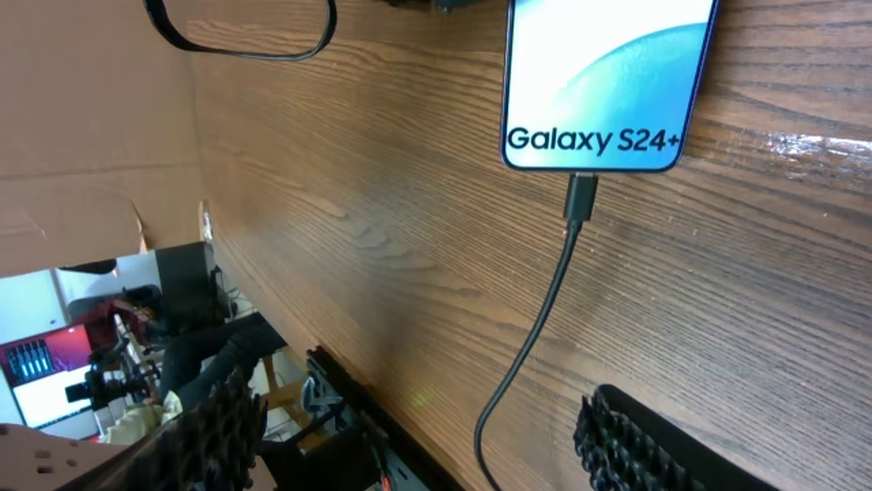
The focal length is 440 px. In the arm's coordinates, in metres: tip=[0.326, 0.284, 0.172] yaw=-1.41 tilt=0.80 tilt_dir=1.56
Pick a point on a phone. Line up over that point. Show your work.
Phone: at (604, 55)
Going straight down, the gripper lands at: (698, 238)
Error right in the image ≈ -0.028 m
Error up in the image ≈ 0.081 m
Image right, in the arm's axes = (cos(yaw), sin(yaw)) = (cos(-1.41), sin(-1.41)) = (0.160, -0.987)
Image up, in the arm's axes = (-sin(yaw), cos(yaw)) = (0.987, 0.160)
Move = error right × image right + error up × image up = -0.028 × (0.160, -0.987) + 0.081 × (0.987, 0.160) = (0.075, 0.041) m
Goal = tip + move = (0.326, 0.284) + (0.075, 0.041) = (0.401, 0.325) m
Length of the move = √(0.075² + 0.041²) = 0.085 m
Lined up already (within 0.02 m)? 0.085 ≥ 0.02, so no
